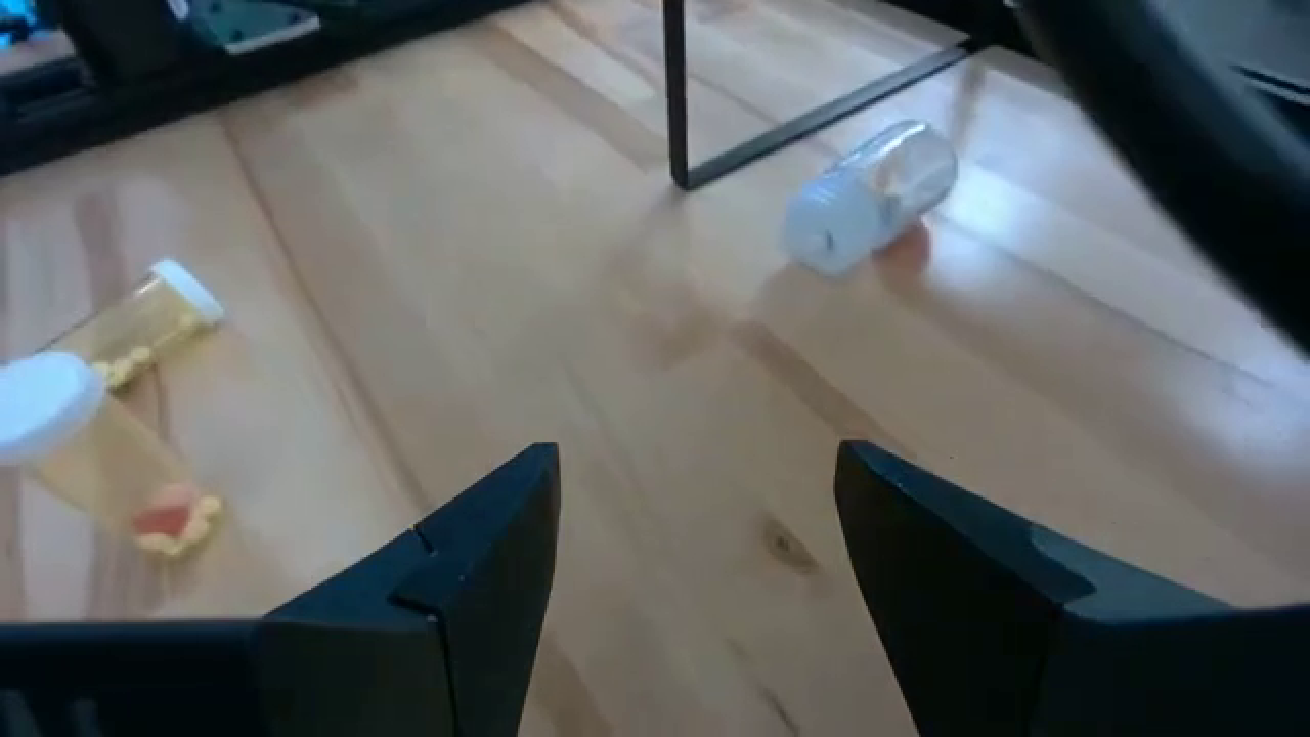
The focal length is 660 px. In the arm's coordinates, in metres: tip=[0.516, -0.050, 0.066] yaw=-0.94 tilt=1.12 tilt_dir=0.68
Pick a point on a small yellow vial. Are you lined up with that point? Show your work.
Small yellow vial: pixel (74, 439)
Going straight down, the gripper lands at: (724, 635)
Error right in the image ≈ -0.142 m
Error up in the image ≈ 0.026 m
Image right, in the arm's axes = (cos(yaw), sin(yaw)) = (cos(-0.94), sin(-0.94)) = (0.590, -0.808)
Image up, in the arm's axes = (-sin(yaw), cos(yaw)) = (0.808, 0.590)
Move = error right * image right + error up * image up = -0.142 * (0.590, -0.808) + 0.026 * (0.808, 0.590) = (-0.063, 0.130) m
New position = tip + move = (0.516, -0.050) + (-0.063, 0.130) = (0.453, 0.080) m
Distance to move = sqrt((-0.063)^2 + 0.130^2) = 0.144 m
Lined up (within 0.02 m)? 0.144 >= 0.02, so no
